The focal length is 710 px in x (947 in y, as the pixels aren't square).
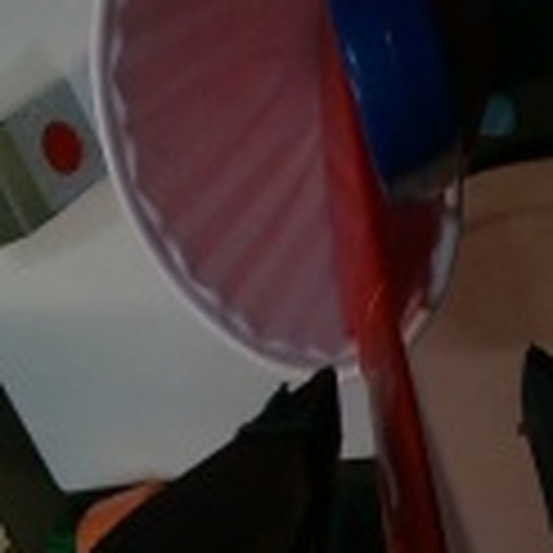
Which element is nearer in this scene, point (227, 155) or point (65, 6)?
point (227, 155)

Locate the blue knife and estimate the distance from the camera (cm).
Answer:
(393, 33), 10.7 cm

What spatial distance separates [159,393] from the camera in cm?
39.8

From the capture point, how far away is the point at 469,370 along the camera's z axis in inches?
11.17

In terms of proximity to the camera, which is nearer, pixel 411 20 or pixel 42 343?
pixel 411 20

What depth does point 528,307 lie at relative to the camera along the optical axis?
25.8 cm

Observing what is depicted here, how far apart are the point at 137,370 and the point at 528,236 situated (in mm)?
232

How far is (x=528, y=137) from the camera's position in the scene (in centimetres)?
23.3

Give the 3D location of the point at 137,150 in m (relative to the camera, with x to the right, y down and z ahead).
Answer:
(-0.038, -0.026, 0.208)

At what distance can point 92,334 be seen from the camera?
1.339ft

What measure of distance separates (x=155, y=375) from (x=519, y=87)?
237 millimetres

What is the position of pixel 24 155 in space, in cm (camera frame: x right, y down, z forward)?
(-10.9, -4.0, 33.3)

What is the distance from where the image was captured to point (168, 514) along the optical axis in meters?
0.094

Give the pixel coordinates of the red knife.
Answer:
(379, 280)

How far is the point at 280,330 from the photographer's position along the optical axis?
0.676 feet

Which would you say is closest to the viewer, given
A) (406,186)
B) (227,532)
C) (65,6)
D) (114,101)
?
(227,532)

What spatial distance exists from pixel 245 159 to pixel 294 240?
2.4 centimetres

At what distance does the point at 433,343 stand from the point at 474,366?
0.018 metres

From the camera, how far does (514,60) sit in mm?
227
